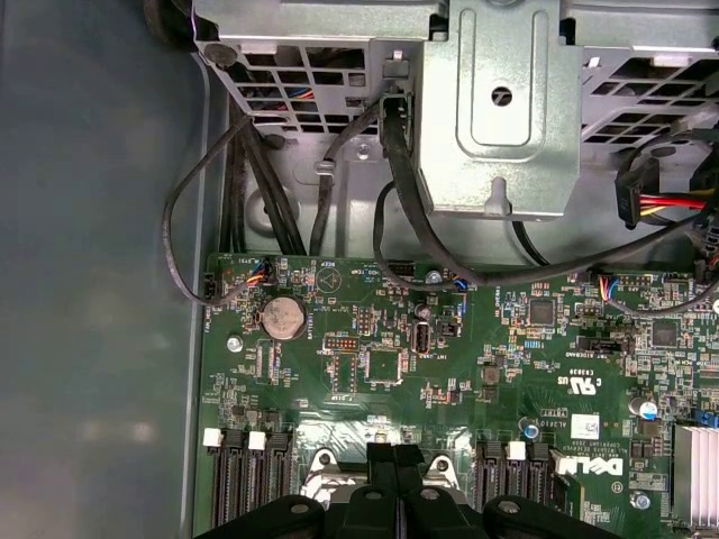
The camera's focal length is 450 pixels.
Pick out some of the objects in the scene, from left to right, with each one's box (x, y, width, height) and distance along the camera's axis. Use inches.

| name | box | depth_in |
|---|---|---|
| green circuit board | [194, 254, 525, 284] | 8.4 |
| perforated metal drive cage | [194, 0, 525, 220] | 5.2 |
| black cable | [229, 103, 18, 150] | 9.2 |
| black cable | [243, 126, 64, 130] | 8.8 |
| black cable | [243, 138, 51, 117] | 8.9 |
| black cable | [309, 102, 71, 154] | 7.3 |
| black cable | [373, 183, 321, 109] | 8.0 |
| black cable | [383, 110, 311, 176] | 5.6 |
| cylindrical capacitor | [415, 303, 16, 18] | 7.9 |
| silver metal bracket | [416, 0, 166, 219] | 5.2 |
| black memory slot | [506, 460, 21, 37] | 8.0 |
| black cable | [512, 221, 37, 45] | 8.5 |
| cylindrical capacitor | [518, 417, 22, 23] | 7.9 |
| square black chip | [529, 299, 26, 27] | 8.3 |
| black cable | [607, 278, 112, 41] | 7.8 |
| cylindrical capacitor | [628, 396, 30, 25] | 7.8 |
| square black chip | [652, 320, 27, 27] | 8.2 |
| silver heat sink | [674, 427, 45, 101] | 7.7 |

